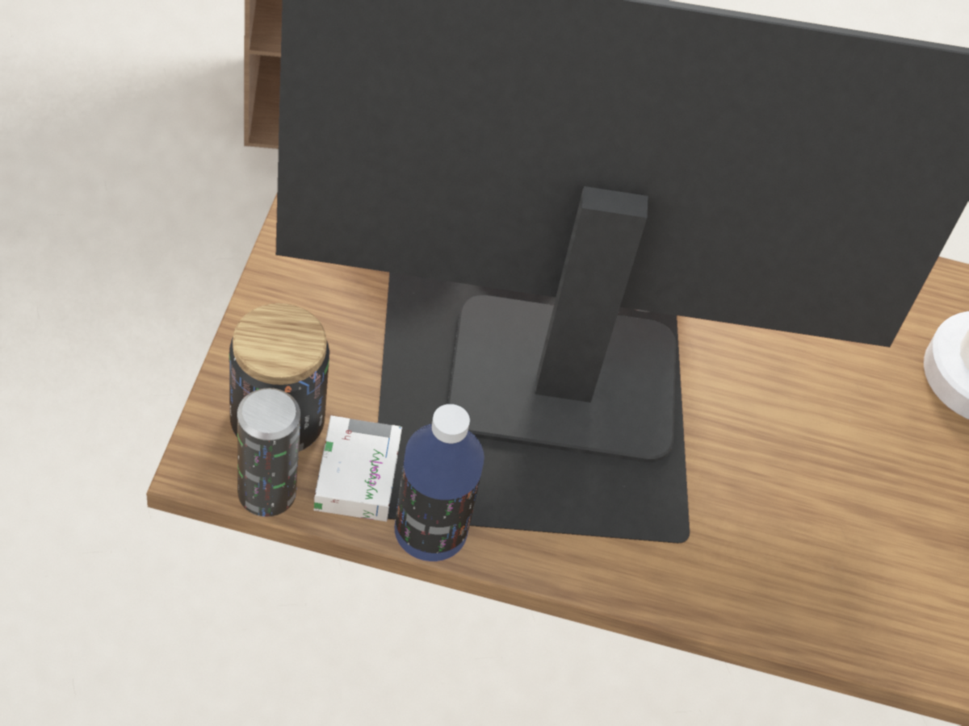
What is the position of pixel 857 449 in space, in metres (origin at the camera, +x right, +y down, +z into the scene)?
(0.366, 0.085, 1.579)

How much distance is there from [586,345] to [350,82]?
352 millimetres

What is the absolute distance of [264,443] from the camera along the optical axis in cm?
135.3

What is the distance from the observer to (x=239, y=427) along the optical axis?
1360 millimetres

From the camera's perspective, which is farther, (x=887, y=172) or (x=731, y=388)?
(x=731, y=388)

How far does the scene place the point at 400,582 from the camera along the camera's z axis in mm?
2285

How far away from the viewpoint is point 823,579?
1.486 metres

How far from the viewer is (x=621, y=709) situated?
2.209 metres

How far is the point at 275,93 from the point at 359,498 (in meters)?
1.520

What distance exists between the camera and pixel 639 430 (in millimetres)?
1546

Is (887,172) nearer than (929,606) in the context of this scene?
Yes

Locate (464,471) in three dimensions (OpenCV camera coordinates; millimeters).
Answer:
(-17, 91, 1346)

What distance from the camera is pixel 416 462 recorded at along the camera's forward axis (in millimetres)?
1348

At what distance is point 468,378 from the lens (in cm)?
155.8

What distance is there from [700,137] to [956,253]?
5.353 feet

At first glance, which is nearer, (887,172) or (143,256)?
(887,172)

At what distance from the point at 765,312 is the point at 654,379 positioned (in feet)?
0.524
